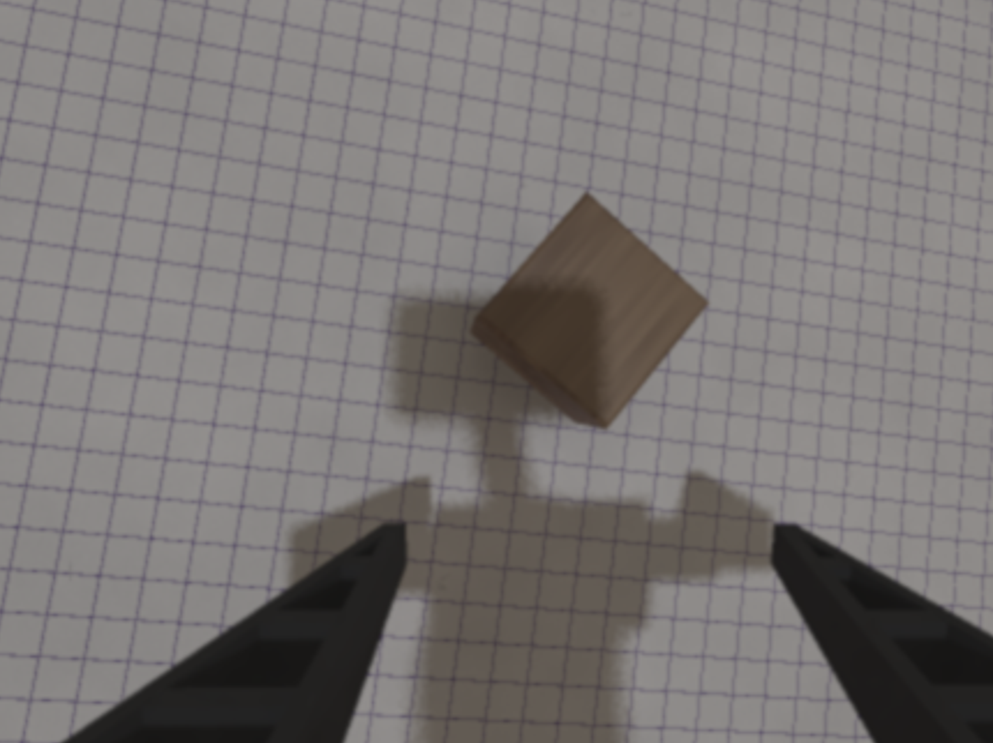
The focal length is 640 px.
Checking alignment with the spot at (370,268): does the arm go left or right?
left
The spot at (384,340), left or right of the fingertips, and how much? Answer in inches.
left 2.2 inches
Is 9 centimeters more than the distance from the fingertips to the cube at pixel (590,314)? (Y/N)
Y
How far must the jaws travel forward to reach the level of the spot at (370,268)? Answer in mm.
about 68 millimeters
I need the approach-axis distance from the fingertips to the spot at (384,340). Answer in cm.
about 6.3 centimeters
